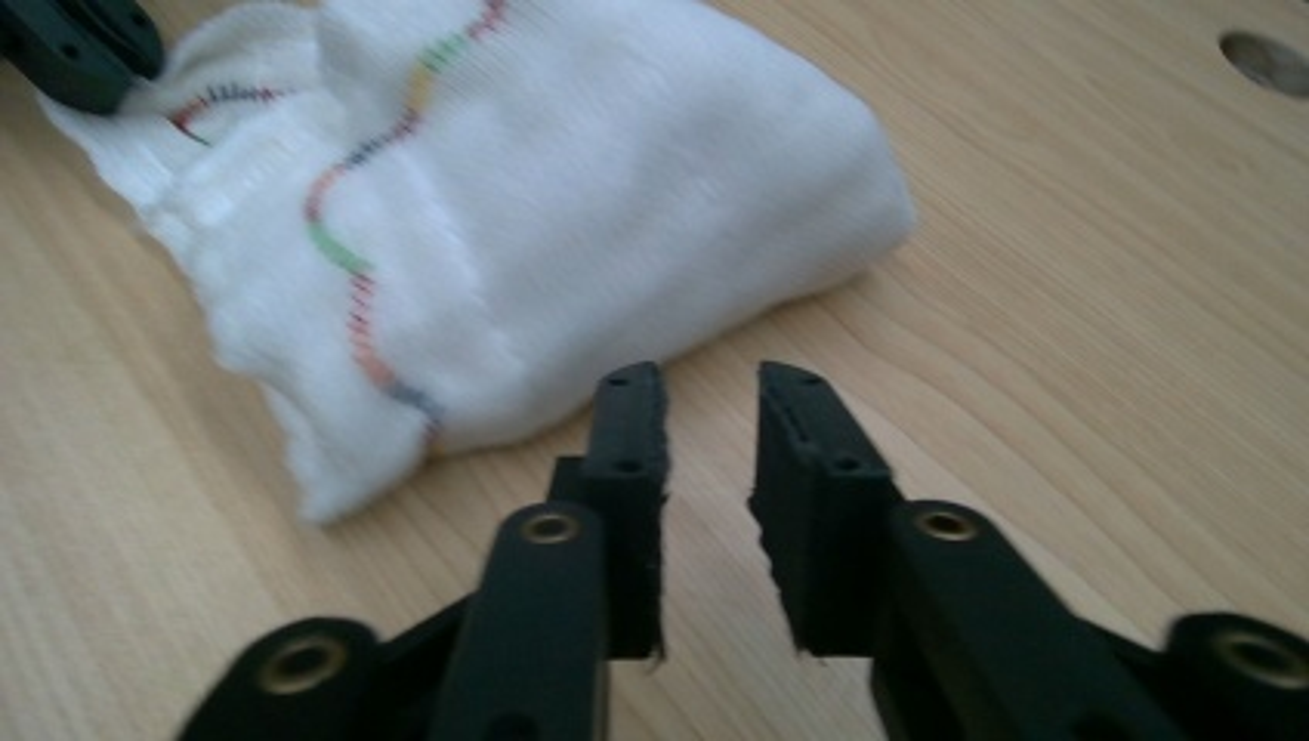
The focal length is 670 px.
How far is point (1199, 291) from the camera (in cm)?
21.7
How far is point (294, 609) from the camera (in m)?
0.13
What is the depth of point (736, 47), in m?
0.14
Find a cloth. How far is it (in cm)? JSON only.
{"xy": [591, 202], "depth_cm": 13.8}
